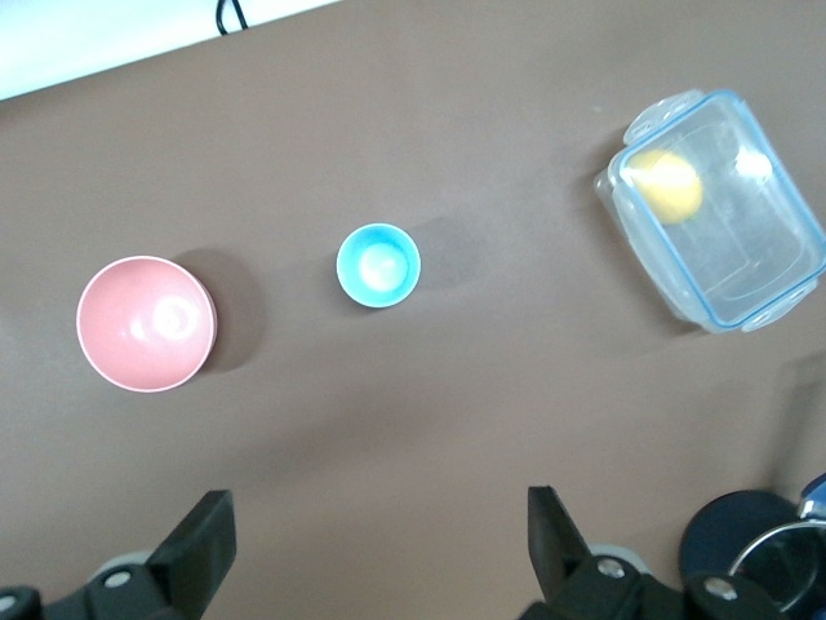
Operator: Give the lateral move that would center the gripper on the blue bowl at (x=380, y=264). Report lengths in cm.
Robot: Left: 2.4 centimetres
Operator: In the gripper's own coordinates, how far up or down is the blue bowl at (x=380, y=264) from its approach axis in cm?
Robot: Up: 6.7 centimetres
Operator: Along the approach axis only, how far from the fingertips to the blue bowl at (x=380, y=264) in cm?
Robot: About 37.5 centimetres
